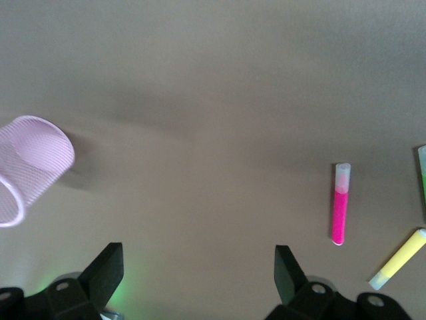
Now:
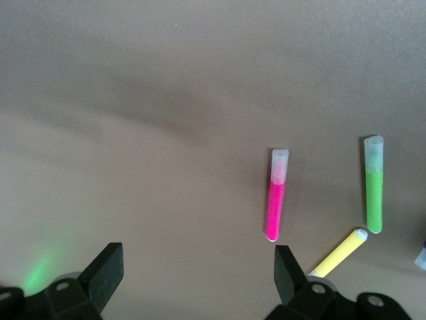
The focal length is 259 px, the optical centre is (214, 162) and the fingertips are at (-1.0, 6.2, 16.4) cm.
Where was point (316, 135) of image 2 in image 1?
[373, 148]
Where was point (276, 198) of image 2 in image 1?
[341, 206]
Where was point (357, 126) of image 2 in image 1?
[409, 138]
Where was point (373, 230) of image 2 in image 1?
out of view
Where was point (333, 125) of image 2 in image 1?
[387, 139]
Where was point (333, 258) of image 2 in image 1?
[398, 258]
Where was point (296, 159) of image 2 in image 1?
[357, 170]
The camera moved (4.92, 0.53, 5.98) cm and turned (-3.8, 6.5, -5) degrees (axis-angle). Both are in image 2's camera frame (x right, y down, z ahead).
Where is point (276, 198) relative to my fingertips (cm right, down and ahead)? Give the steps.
Match in image 1: (341, 206)
Lens distortion: small
Without the rotation = (341, 206) rotated by (3.8, -6.5, 5) degrees = (302, 196)
Parallax in x = 302 - 276 = 26 px
Pixels from centre = 302 - 214 = 88 px
Depth = (focal length × move right - pixels from centre × move ahead) / parallax = (259 × 4.92 - 88 × 5.98) / 26 = (1274.28 - 526.24) / 26 = 748.04 / 26 = 28.8 cm
Right of the camera = (x - centre x) × depth / focal length = (276 - 214) × 28.8 / 259 = 6.9 cm
Down from the camera = (y - centre y) × depth / focal length = (198 - 162) × 28.8 / 259 = 4.0 cm
From the fingertips = (right, down, depth) - fingertips = (6.9, 4.0, 28.8) - (-1.0, 6.2, 16.4) = (7.9, -2.2, 12.4) cm
Between the fingers? no
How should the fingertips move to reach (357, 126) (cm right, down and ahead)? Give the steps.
Match in image 1: (409, 138)
Lens distortion: small, but the shift is too small to rely on once the turn is undone
Depth by eye ≈ 22.9 cm
Right of the camera = (x - centre x) × depth / focal length = (357 - 214) × 22.9 / 259 = 12.6 cm
Down from the camera = (y - centre y) × depth / focal length = (126 - 162) × 22.9 / 259 = -3.2 cm
From the fingertips = (right, down, depth) - fingertips = (12.6, -3.2, 22.9) - (-1.0, 6.2, 16.4) = (13.6, -9.4, 6.5) cm
Between the fingers? no
